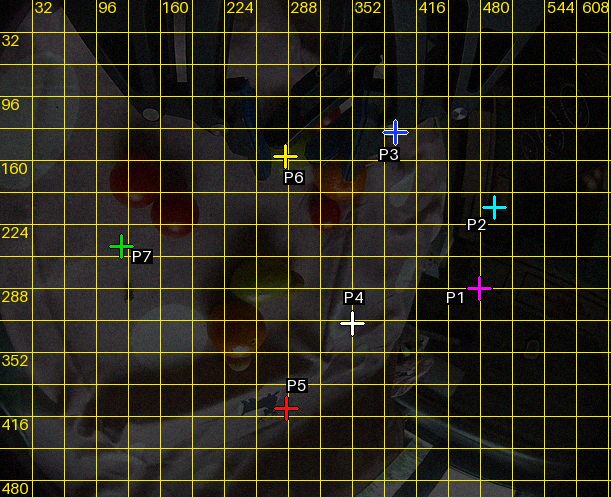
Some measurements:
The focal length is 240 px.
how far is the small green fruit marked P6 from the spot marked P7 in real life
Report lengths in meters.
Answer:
0.121 metres
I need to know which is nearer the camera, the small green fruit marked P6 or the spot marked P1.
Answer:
the small green fruit marked P6
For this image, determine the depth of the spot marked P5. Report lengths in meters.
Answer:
0.285 metres
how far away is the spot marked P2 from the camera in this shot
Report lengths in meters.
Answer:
1.569 metres
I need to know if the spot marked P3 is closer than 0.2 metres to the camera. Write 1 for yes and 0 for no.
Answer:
1
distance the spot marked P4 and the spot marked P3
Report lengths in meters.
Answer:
0.260 metres
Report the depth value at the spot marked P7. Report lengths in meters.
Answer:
0.110 metres
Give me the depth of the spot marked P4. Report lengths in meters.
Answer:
0.286 metres
